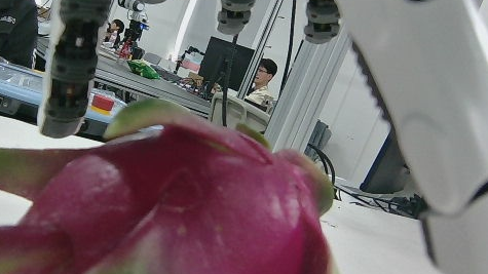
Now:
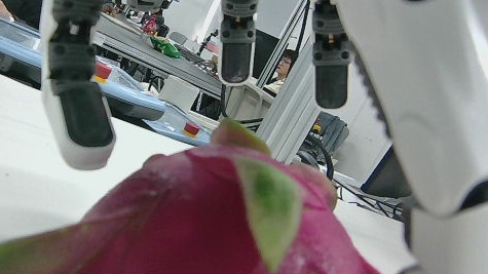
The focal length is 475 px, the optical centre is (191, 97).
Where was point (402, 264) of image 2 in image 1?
[412, 256]
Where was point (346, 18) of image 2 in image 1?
on the gripper
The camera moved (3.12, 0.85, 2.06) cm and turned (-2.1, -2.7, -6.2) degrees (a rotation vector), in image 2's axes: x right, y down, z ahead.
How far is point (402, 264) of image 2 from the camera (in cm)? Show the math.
In image 1: (412, 256)
Lens distortion: small
With the camera's turn undone = (412, 256) rotated by (2.1, 2.7, 6.2) degrees = (419, 264)
Disparity in x = 419 - 402 = 17 px
Pixels from centre = 419 - 191 = 228 px
Depth = (focal length × move right - pixels from centre × move ahead) / disparity = (475 × 3.12 - 228 × 2.06) / 17 = (1482 - 469.68) / 17 = 1012.32 / 17 = 59.5 cm
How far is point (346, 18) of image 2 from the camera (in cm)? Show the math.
In image 1: it moves with the camera, so can't triangulate
Depth ≈ 8.3 cm
